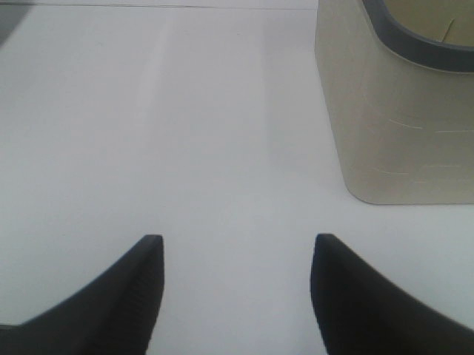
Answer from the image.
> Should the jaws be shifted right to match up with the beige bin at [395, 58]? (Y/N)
Y
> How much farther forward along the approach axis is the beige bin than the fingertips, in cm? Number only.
18.0
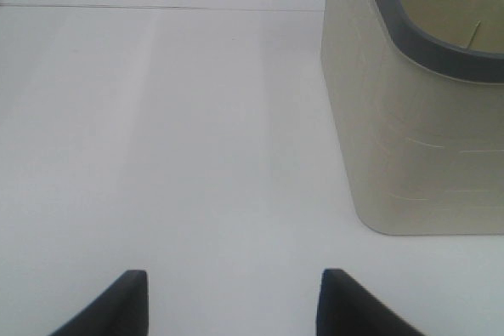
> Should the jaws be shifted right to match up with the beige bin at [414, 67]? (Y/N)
Y
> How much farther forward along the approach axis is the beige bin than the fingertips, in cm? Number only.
18.1
